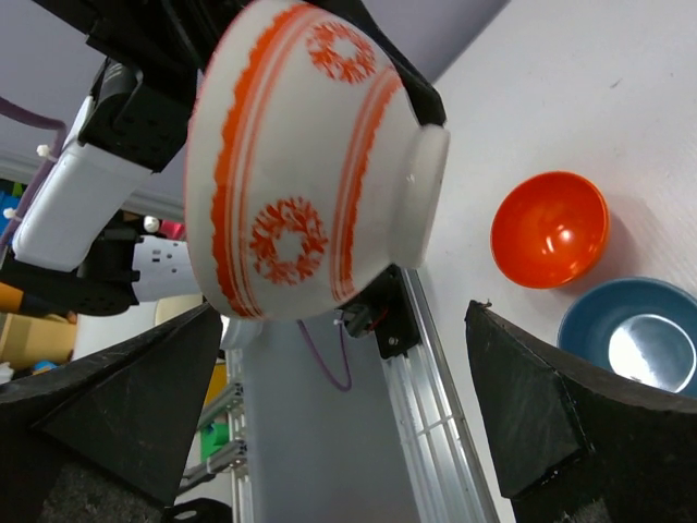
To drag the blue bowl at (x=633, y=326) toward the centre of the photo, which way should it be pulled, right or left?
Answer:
left
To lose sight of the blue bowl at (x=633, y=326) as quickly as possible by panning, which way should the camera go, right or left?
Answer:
left
